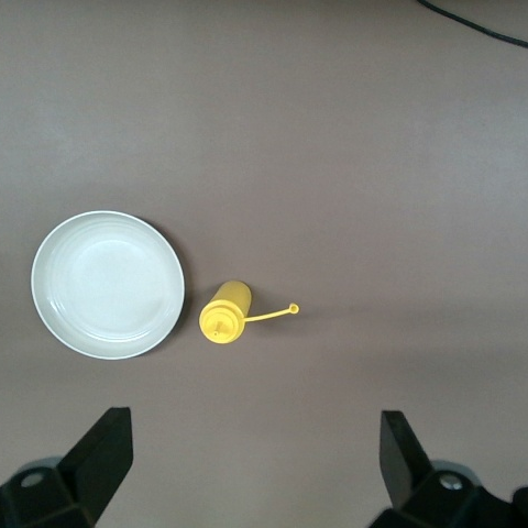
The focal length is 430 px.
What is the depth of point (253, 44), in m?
0.545
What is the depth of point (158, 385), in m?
0.602
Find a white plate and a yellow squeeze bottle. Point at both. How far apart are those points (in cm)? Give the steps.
White plate: pixel (107, 281), depth: about 57.4 cm
Yellow squeeze bottle: pixel (224, 318), depth: about 43.8 cm
Offset in the image plane: about 18.3 cm
Depth offset = 57.4 - 43.8 = 13.6 cm
Straight-line distance = sqrt(offset in the image plane^2 + depth offset^2) = sqrt(18.3^2 + 13.6^2) = 22.8 cm
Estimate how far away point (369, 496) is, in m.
0.637
